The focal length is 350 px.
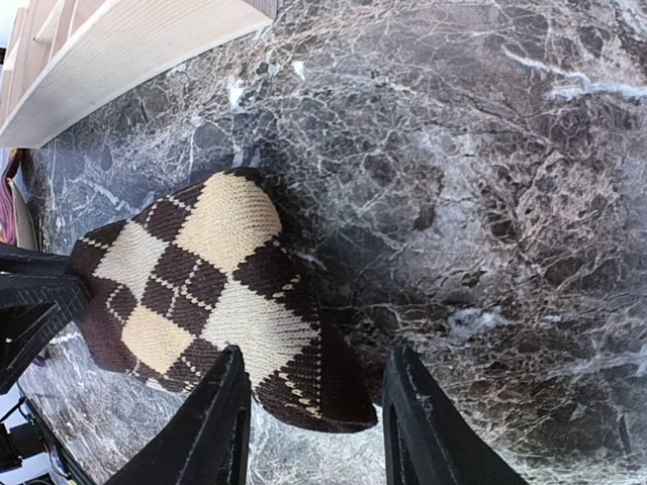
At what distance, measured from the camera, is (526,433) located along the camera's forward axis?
0.273 feet

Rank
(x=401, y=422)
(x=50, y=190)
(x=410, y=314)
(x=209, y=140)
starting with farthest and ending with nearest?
(x=50, y=190) → (x=209, y=140) → (x=410, y=314) → (x=401, y=422)

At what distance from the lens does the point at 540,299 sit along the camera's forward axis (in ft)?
0.27

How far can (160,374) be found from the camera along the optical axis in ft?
0.46

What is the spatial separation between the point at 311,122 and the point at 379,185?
0.107 feet

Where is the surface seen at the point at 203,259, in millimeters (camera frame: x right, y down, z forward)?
(-39, 6, 118)

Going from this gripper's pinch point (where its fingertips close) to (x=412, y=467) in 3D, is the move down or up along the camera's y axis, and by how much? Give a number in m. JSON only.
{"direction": "down", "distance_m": 0.017}

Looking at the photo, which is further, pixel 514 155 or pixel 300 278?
pixel 300 278

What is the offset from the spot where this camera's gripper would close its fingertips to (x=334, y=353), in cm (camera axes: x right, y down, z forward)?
(0.5, 0.3, 1.9)

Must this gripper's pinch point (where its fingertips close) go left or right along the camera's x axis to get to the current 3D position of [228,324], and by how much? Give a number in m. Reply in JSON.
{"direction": "left", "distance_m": 0.030}

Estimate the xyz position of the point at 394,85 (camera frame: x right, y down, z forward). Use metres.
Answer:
(0.025, -0.049, 0.097)

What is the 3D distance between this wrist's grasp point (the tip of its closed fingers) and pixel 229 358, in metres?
0.02

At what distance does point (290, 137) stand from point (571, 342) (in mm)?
111

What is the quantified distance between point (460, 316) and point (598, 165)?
0.194 feet

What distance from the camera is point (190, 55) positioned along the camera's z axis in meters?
0.14

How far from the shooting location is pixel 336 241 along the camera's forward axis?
112mm

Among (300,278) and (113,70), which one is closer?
(300,278)

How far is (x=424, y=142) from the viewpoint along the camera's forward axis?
0.09m

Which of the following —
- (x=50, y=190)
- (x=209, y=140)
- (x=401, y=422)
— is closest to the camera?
(x=401, y=422)

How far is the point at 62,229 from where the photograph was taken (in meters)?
0.24

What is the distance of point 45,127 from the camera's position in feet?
0.69

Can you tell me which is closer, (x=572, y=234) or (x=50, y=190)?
(x=572, y=234)

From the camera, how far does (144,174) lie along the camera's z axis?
164mm

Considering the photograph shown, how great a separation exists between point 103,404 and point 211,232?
0.23 m

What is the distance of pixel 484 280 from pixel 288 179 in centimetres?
7.2

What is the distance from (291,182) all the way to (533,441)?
0.12 meters

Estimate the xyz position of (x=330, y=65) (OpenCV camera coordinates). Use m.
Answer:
(0.006, -0.061, 0.107)
